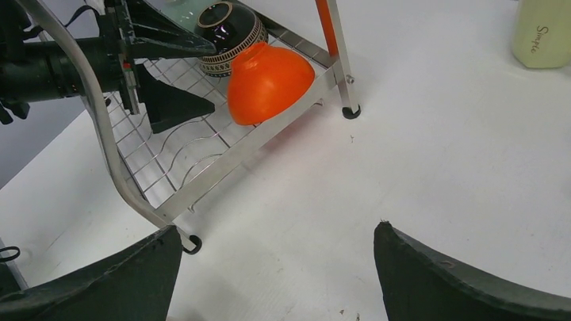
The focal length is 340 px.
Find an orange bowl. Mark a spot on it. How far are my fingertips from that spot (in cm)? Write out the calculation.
Where the fingertips would meet: at (276, 231), depth ≈ 14.9 cm
Orange bowl: at (273, 72), depth ≈ 37.5 cm
Ahead = object depth - fingertip depth = 37.5 - 14.9 = 22.6 cm
Right of the fingertips ≈ -0.6 cm
Down from the fingertips ≈ -14.7 cm
Distance = √(ahead² + right² + down²) = √(22.6² + (-0.6)² + (-14.7)²) = 27.0 cm
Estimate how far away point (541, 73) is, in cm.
38.9
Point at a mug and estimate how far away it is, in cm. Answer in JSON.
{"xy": [560, 21], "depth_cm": 33.0}
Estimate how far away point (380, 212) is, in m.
0.367
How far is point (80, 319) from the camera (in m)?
0.074
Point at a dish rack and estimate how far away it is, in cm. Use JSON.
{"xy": [179, 159], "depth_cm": 43.4}
